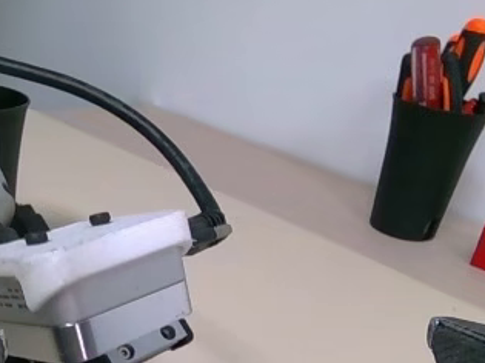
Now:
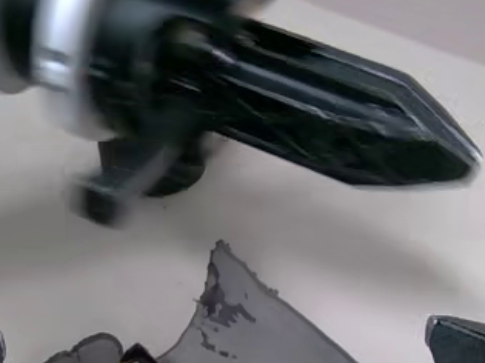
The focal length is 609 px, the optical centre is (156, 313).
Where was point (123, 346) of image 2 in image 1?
out of view
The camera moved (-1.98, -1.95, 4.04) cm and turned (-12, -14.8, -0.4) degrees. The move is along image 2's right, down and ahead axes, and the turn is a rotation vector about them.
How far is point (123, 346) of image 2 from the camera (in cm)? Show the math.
Same point in image 1: out of view, so can't triangulate
Estimated depth: about 25.5 cm
